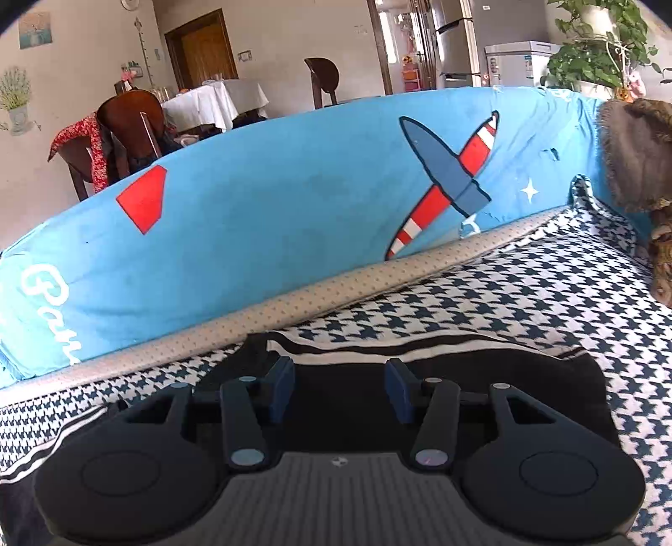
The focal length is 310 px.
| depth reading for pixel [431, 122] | 27 cm |
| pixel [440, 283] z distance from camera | 28 cm |
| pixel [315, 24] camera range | 259 cm |
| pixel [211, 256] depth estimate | 27 cm |
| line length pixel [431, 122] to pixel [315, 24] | 370 cm |
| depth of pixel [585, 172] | 30 cm |
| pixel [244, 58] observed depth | 285 cm |
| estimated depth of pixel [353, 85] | 303 cm |
